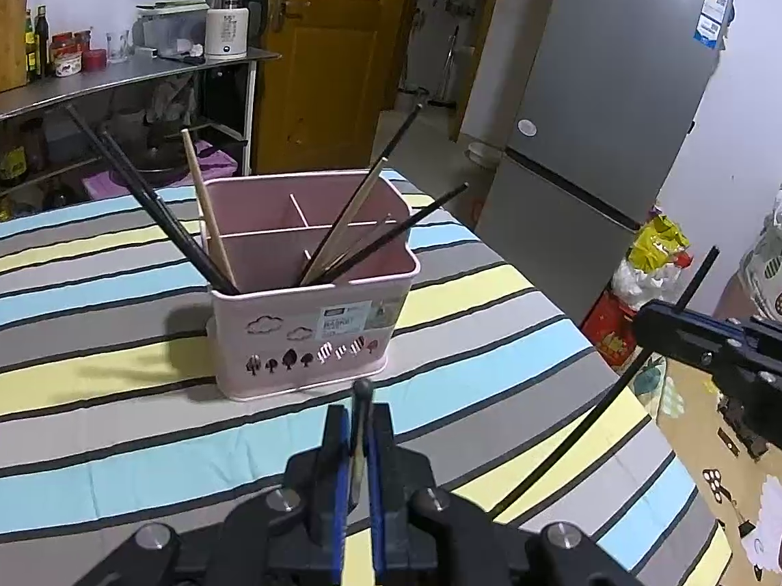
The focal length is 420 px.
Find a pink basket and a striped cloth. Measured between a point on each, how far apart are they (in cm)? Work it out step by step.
Pink basket: pixel (275, 336), depth ≈ 28.9 cm
Striped cloth: pixel (51, 413), depth ≈ 26.4 cm
Gap in the image plane ≈ 19.7 cm
Depth gap = 28.9 - 26.4 = 2.5 cm
Distance = sqrt(gap in the image plane^2 + depth gap^2) = sqrt(19.7^2 + 2.5^2) = 19.9 cm
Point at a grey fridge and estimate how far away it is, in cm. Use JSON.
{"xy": [632, 34], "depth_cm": 75.3}
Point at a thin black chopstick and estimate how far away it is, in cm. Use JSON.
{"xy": [127, 170], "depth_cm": 17.8}
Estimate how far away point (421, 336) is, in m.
0.400
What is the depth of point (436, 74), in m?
3.636
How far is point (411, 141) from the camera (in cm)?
285.3
